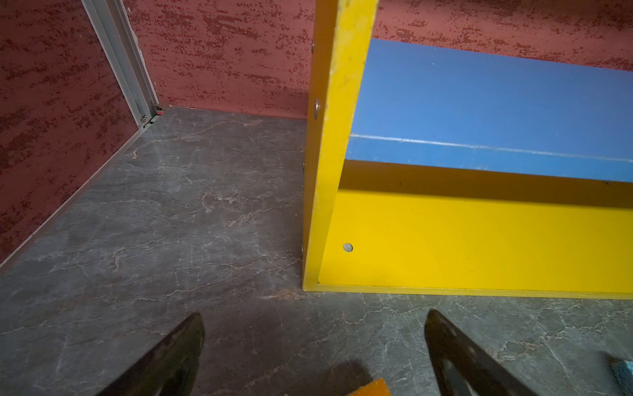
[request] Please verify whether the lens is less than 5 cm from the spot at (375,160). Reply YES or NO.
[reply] NO
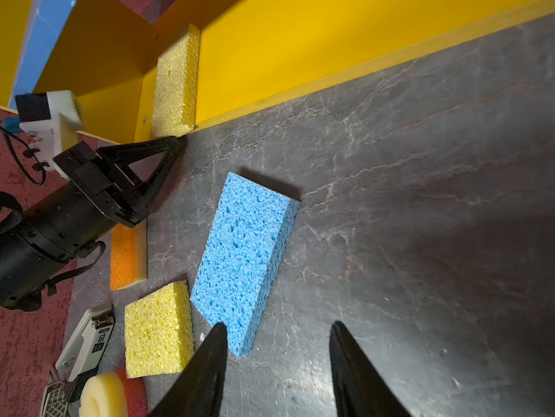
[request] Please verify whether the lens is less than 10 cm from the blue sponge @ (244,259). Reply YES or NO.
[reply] NO
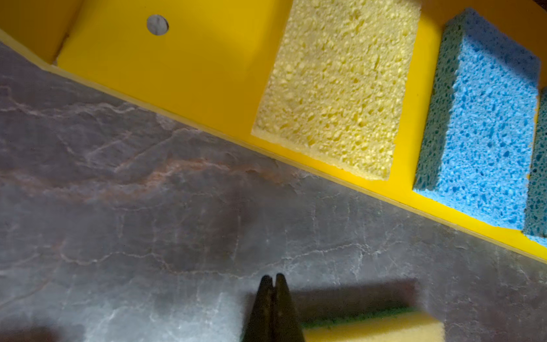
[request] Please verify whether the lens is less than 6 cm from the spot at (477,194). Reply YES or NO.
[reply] NO
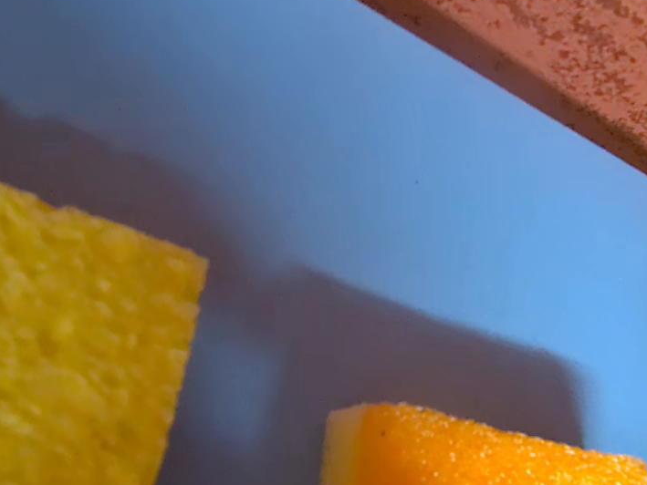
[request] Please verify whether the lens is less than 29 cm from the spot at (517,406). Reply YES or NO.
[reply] YES
